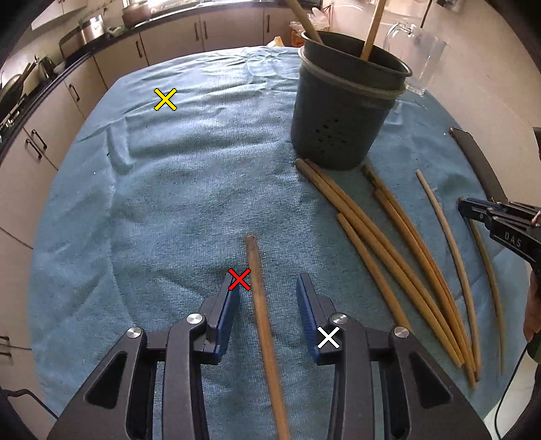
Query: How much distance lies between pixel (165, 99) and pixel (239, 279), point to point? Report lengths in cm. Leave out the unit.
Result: 25.5
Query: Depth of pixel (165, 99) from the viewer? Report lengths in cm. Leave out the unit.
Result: 21.8
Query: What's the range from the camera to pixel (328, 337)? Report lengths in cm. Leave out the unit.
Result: 6.8
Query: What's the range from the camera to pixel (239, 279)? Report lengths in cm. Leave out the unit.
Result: 12.9
